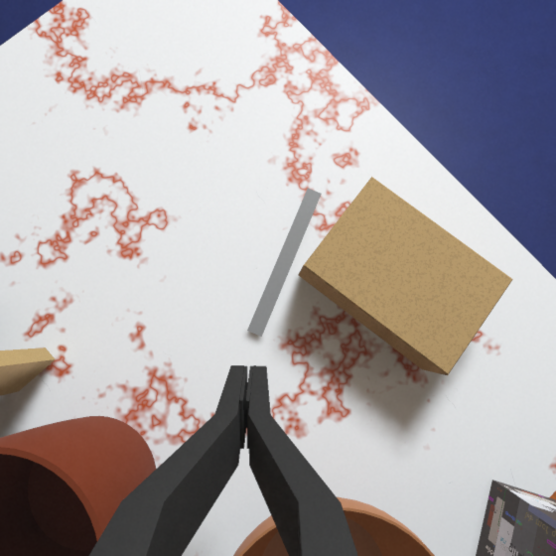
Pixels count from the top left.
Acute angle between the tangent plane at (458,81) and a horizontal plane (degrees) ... 0
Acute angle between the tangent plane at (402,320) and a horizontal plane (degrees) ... 0
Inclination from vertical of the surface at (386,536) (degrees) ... 36
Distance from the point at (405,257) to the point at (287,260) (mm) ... 69
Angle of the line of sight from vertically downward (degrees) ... 8
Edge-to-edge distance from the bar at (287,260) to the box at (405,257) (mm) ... 6
